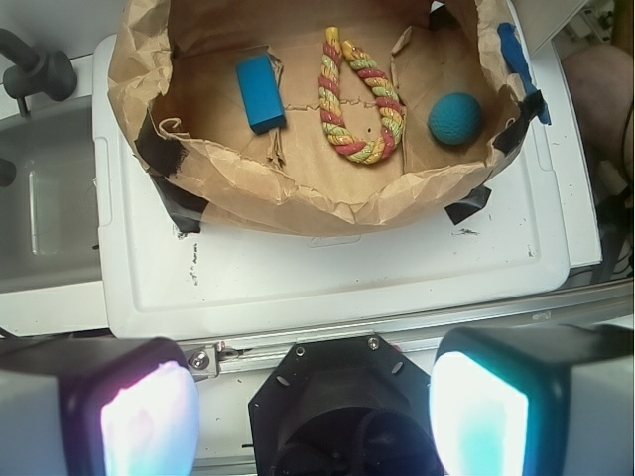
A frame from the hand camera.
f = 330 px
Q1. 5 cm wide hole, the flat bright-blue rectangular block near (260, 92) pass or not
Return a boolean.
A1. True

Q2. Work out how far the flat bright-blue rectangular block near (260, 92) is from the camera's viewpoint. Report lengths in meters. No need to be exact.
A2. 0.27 m

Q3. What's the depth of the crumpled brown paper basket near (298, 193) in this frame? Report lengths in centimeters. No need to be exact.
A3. 16 cm

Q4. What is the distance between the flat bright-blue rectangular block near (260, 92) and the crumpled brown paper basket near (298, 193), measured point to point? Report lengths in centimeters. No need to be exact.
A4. 15 cm

